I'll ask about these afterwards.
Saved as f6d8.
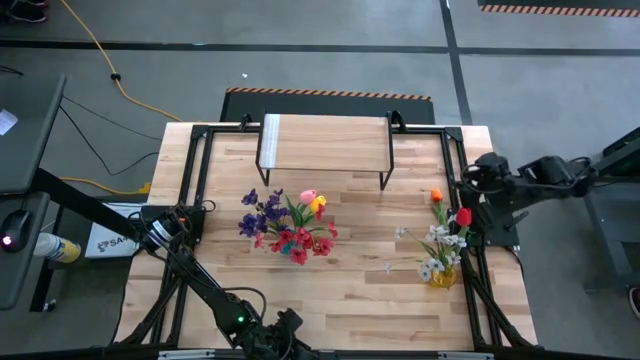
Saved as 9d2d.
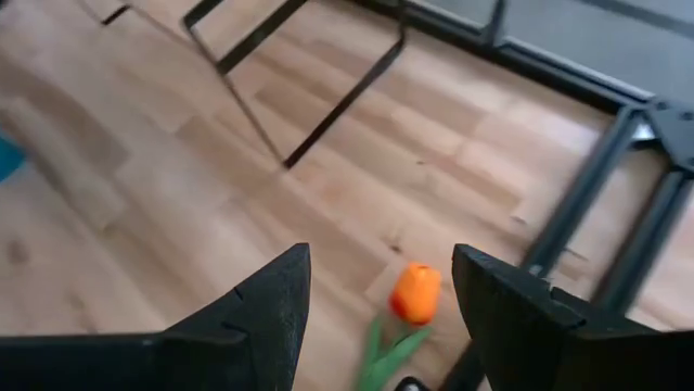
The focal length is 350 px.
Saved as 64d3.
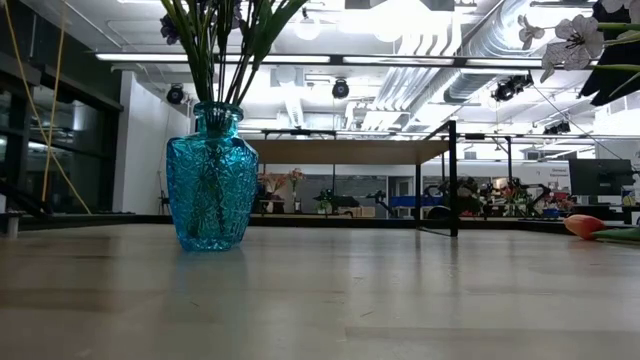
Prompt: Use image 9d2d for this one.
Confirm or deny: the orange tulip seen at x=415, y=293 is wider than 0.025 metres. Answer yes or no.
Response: yes

